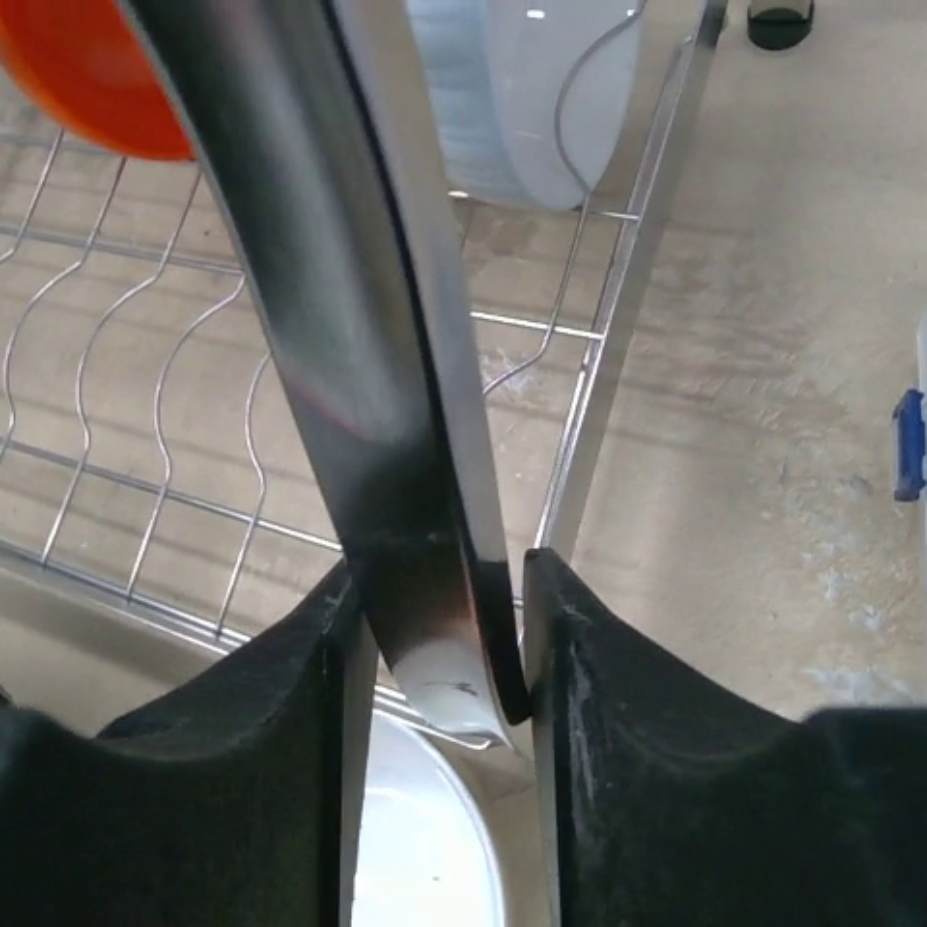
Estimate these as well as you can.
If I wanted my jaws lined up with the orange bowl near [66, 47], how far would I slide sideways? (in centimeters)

13.8 cm left

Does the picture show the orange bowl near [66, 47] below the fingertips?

no

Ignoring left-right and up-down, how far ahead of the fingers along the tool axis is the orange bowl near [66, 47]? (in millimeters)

221 mm

